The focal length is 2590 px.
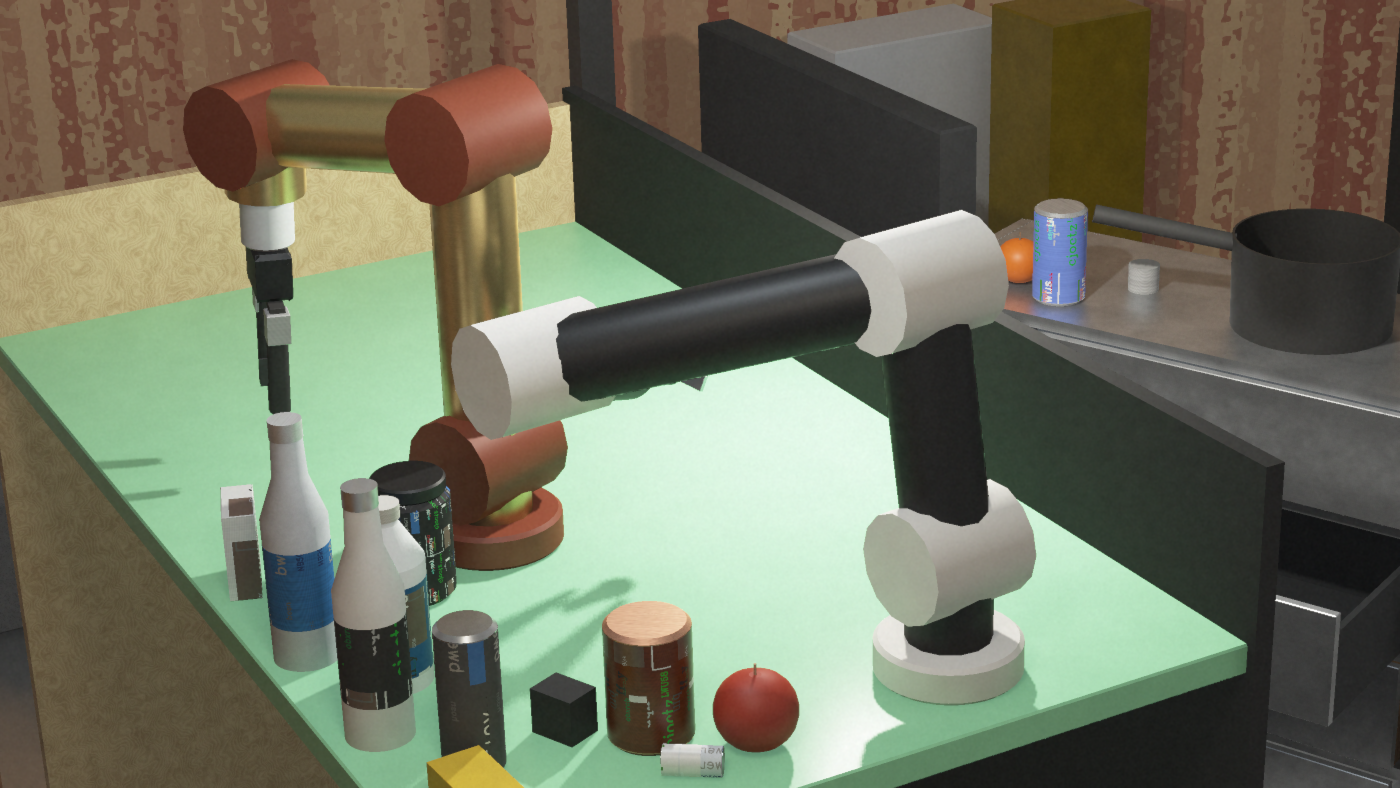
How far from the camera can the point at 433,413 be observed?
2812 mm

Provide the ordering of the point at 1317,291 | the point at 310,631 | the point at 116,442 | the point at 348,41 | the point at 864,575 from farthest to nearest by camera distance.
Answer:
1. the point at 348,41
2. the point at 1317,291
3. the point at 116,442
4. the point at 864,575
5. the point at 310,631

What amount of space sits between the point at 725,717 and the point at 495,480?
0.414 m

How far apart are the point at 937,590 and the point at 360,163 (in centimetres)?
69.0

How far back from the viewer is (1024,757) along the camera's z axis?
8.743 ft

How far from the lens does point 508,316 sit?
2197 millimetres

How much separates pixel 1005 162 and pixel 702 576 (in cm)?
261.6

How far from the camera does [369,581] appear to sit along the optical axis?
2.104m

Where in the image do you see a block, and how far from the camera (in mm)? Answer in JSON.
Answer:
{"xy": [564, 709], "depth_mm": 2146}

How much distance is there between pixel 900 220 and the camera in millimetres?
3627

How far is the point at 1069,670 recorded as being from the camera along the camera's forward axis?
225.2 centimetres

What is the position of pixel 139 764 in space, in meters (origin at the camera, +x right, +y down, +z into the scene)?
(-0.723, 0.478, 3.338)

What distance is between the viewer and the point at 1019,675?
7.309ft

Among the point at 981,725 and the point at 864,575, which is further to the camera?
the point at 864,575

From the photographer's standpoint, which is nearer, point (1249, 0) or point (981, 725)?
point (981, 725)

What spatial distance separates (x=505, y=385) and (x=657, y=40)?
3.161 meters

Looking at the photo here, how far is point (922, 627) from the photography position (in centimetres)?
221.0

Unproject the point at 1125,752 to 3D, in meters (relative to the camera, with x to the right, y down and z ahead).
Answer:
(0.410, 0.346, 2.496)

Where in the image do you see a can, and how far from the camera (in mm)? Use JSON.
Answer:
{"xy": [469, 683], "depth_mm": 2071}
